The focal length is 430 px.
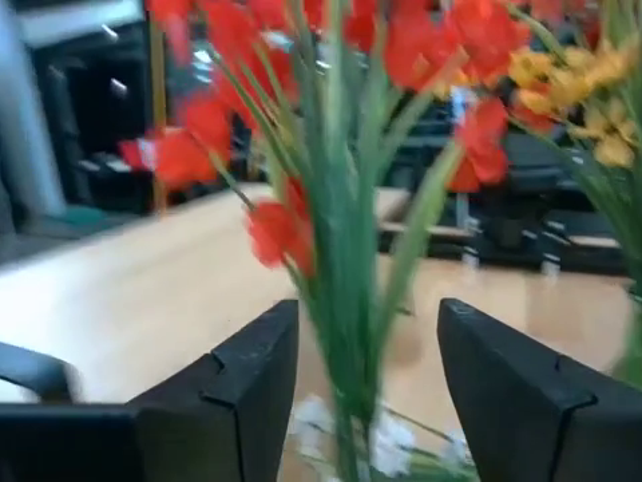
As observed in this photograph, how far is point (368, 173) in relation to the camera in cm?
12.6

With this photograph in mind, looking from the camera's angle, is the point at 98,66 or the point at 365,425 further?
the point at 98,66

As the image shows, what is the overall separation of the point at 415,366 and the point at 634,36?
30.8 centimetres

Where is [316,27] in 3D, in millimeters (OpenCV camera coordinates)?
(-1, -60, 121)

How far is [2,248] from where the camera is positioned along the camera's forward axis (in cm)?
325.4

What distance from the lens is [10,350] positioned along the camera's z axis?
0.388 ft

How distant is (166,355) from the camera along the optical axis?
0.577 feet

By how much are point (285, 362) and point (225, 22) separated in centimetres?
9.7

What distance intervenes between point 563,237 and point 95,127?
12.521 feet

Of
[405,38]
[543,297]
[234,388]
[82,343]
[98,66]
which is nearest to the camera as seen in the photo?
[234,388]

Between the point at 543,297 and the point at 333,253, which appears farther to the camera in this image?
the point at 543,297

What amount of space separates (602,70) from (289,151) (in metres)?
0.162

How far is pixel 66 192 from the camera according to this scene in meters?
3.782

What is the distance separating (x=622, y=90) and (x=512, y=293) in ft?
1.295

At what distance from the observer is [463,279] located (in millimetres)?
598

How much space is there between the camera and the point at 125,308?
218 millimetres

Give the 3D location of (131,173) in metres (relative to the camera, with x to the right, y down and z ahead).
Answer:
(-1.013, -0.361, 2.311)

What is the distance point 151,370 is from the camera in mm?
167

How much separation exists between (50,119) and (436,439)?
13.808 ft

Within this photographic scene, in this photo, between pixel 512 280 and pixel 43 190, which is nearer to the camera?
pixel 512 280

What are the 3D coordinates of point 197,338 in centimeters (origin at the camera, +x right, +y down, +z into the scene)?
(-5.4, 4.3, 19.0)

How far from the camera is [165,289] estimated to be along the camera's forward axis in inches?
9.51

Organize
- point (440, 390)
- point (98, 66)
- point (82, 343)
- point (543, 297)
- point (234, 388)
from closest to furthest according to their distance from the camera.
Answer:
point (234, 388), point (82, 343), point (440, 390), point (543, 297), point (98, 66)
